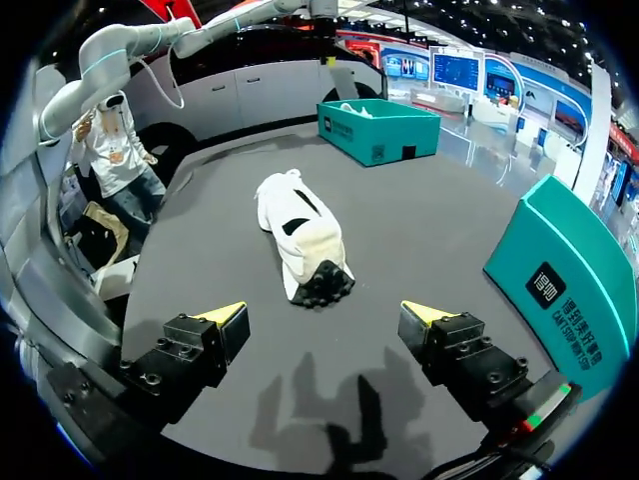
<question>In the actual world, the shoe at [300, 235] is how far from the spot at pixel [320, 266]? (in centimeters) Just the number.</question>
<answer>3.9</answer>
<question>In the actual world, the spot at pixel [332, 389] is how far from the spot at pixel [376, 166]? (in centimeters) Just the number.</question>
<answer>53.6</answer>
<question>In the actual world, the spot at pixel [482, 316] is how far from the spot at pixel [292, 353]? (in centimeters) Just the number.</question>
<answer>26.3</answer>
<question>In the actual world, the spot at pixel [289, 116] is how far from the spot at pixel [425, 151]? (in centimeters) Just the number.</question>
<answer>230.9</answer>
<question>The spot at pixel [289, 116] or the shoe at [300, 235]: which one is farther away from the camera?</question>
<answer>spot at pixel [289, 116]</answer>
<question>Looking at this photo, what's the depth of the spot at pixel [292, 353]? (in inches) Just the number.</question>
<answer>8.5</answer>
